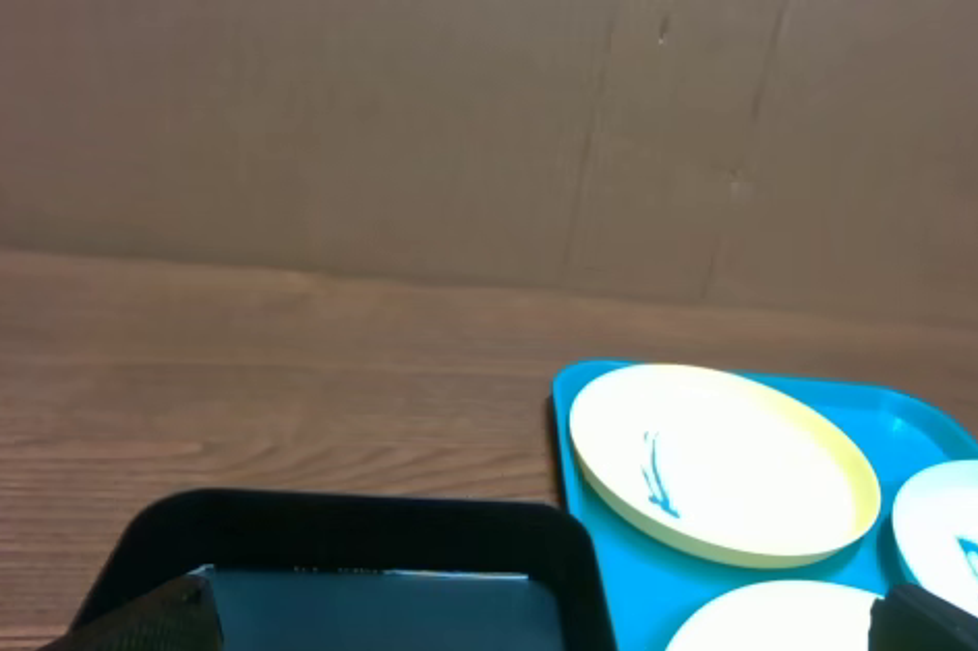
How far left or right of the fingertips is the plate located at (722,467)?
Right by 10.8 cm.
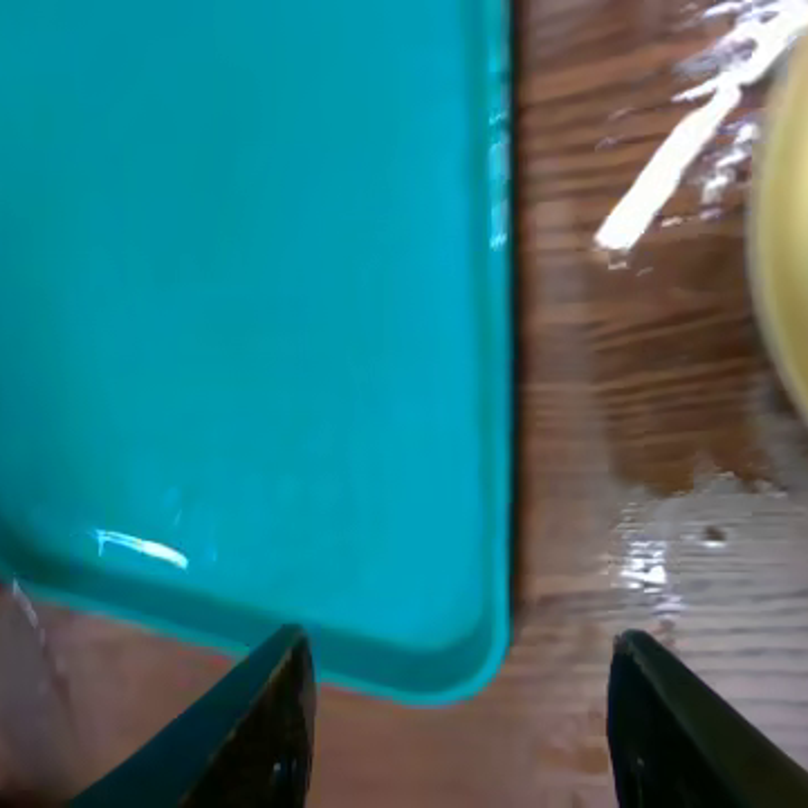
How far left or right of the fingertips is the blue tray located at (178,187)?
Left by 10.1 cm.
